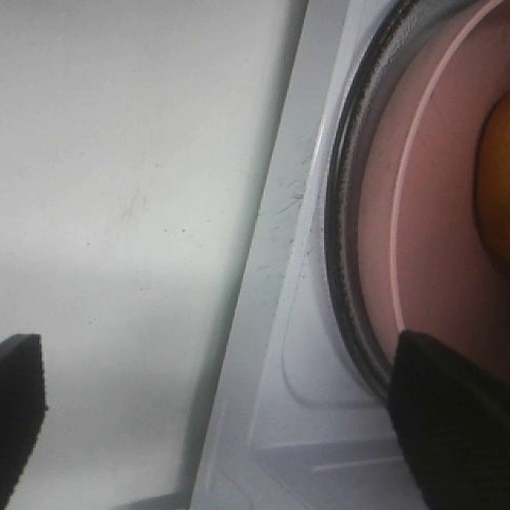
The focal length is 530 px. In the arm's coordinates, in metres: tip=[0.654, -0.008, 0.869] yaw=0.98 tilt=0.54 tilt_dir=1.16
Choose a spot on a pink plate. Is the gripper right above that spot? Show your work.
Pink plate: at (430, 244)
Where the gripper would land: (62, 238)
Gap right in the picture ≈ 0.160 m
Gap up in the picture ≈ -0.011 m
Picture right, in the arm's axes = (cos(yaw), sin(yaw)) = (cos(0.98), sin(0.98)) = (0.557, 0.830)
Picture up, in the arm's axes = (-sin(yaw), cos(yaw)) = (-0.830, 0.557)
Move = gap right * picture right + gap up * picture up = 0.160 * (0.557, 0.830) + (-0.011) * (-0.830, 0.557) = (0.098, 0.127) m
New position = tip + move = (0.654, -0.008) + (0.098, 0.127) = (0.752, 0.119) m
Length of the move = sqrt(0.098^2 + 0.127^2) = 0.160 m
Lined up (within 0.02 m)? 0.160 >= 0.02, so no
